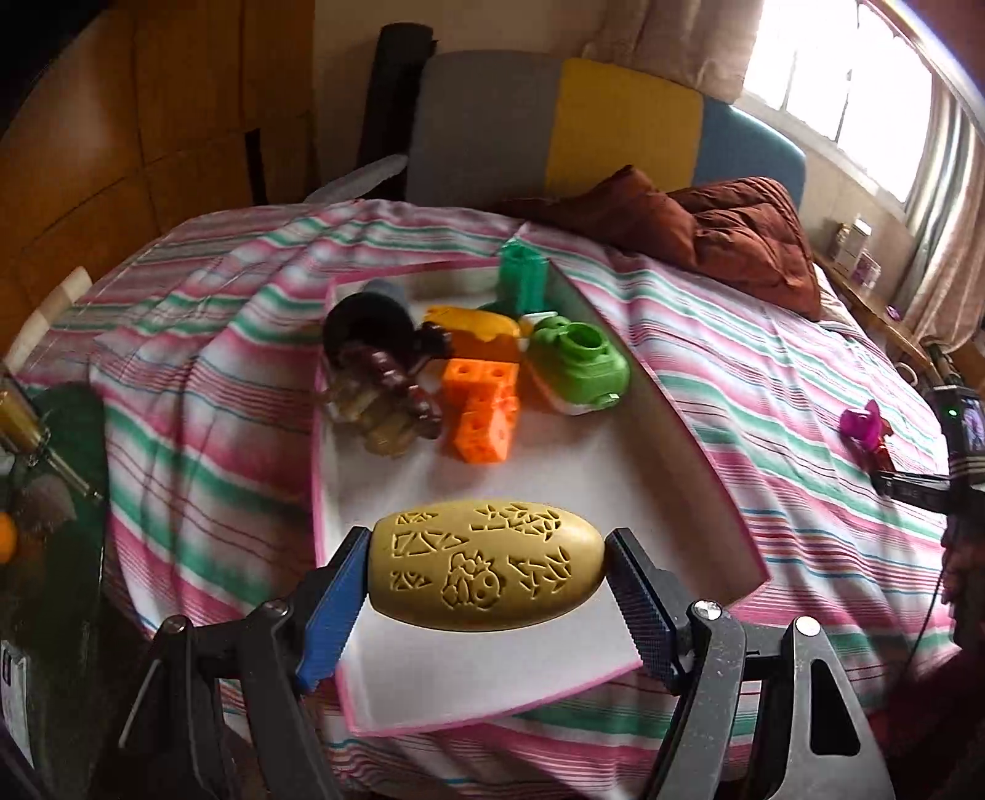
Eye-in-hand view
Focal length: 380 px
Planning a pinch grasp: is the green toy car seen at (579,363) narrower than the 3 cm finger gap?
nope
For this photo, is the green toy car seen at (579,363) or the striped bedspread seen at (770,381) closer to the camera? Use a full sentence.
In the comparison between the green toy car seen at (579,363) and the striped bedspread seen at (770,381), the closer to the camera is the green toy car.
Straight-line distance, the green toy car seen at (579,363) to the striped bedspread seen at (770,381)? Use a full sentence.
The vector from the green toy car seen at (579,363) to the striped bedspread seen at (770,381) has a length of 24 cm.
